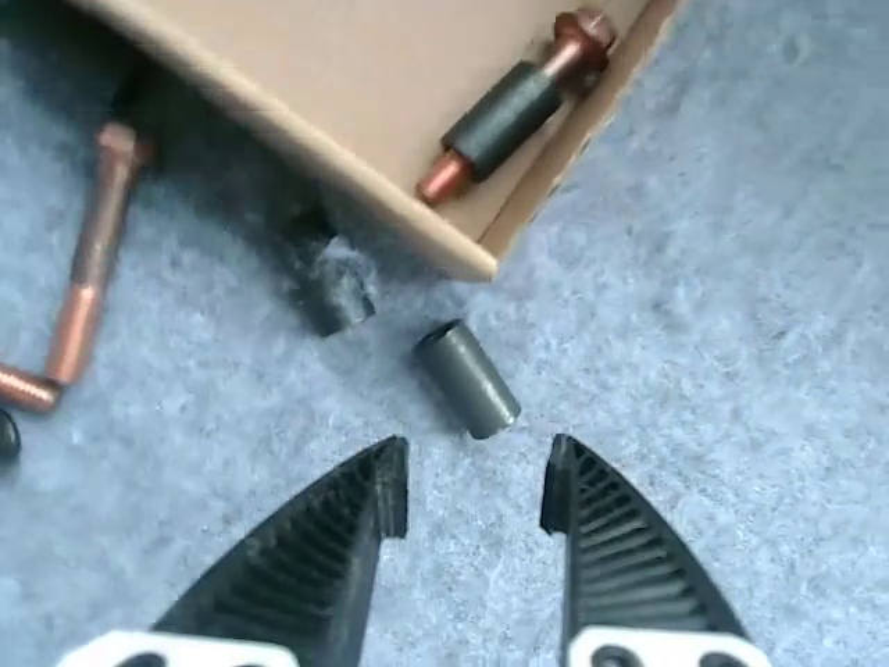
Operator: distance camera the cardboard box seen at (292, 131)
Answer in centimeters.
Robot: I'd say 13.6 centimeters.
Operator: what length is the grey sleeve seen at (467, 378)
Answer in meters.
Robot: It's about 0.036 meters long.
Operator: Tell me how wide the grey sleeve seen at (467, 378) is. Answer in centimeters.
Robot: Probably around 1.8 centimeters.
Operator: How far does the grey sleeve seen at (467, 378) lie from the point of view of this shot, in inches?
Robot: Roughly 7.3 inches from the viewpoint.
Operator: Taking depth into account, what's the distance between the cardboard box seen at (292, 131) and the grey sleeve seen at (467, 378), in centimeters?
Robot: That's roughly 8.5 centimeters.
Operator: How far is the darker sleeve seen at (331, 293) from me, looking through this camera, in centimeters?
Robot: I'd estimate 17.5 centimeters.
